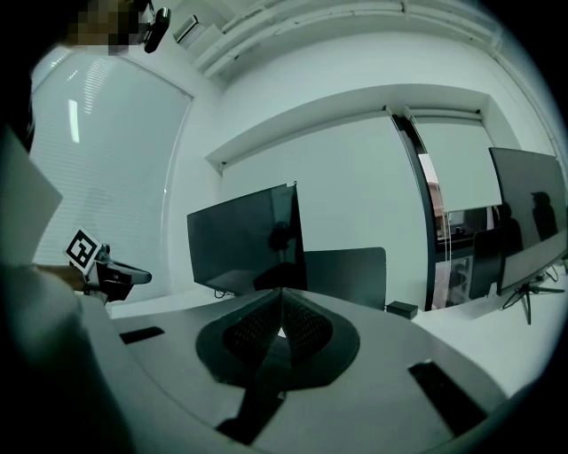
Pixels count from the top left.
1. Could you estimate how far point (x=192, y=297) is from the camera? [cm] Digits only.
62.1
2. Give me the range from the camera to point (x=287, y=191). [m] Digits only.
0.356
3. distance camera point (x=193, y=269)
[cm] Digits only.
60.2
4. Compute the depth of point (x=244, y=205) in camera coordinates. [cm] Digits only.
42.4
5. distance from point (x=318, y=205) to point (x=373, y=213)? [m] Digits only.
0.268
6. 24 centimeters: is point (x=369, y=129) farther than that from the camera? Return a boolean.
true
